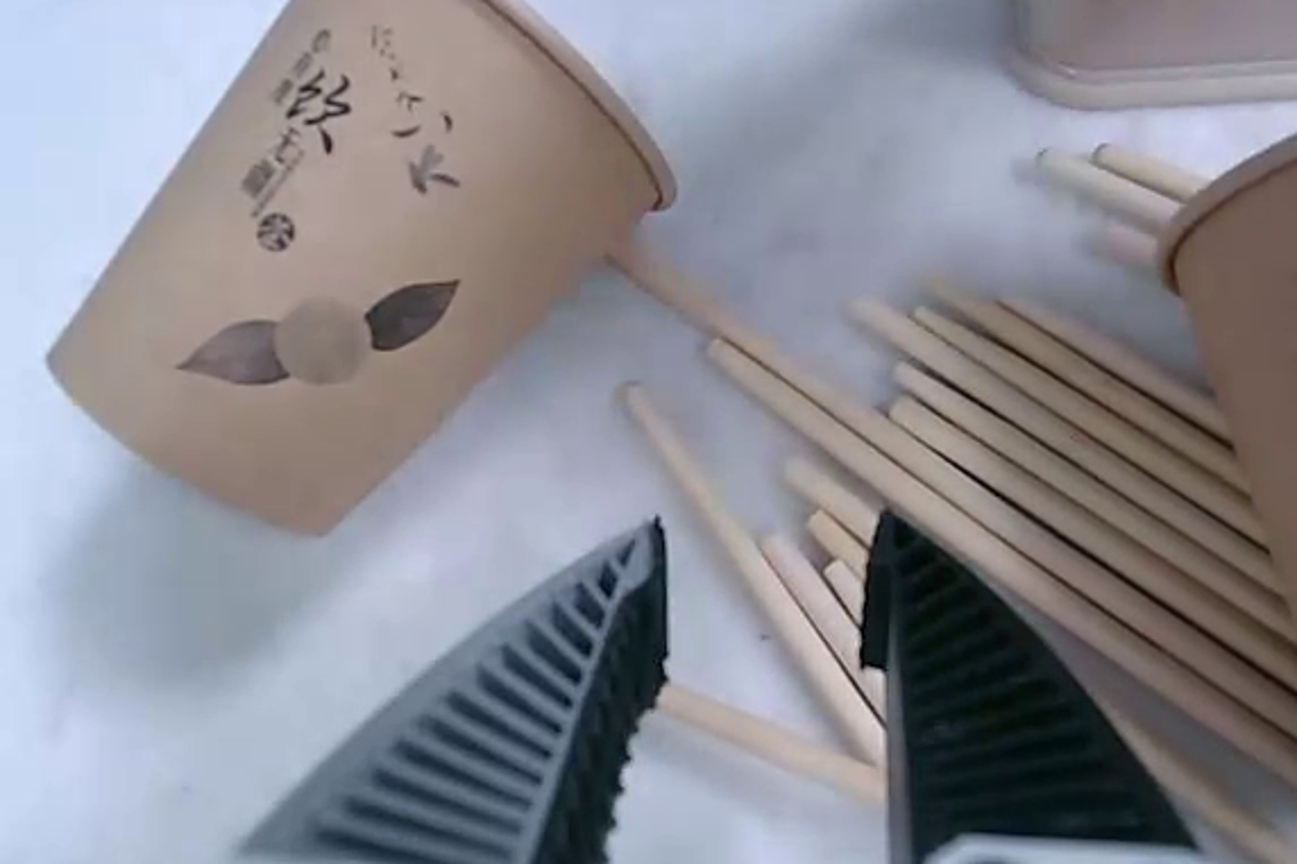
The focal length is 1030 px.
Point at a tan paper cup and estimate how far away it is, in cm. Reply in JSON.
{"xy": [416, 166], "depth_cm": 13.6}
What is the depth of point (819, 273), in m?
0.179
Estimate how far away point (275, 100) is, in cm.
13.7
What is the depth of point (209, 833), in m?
0.157
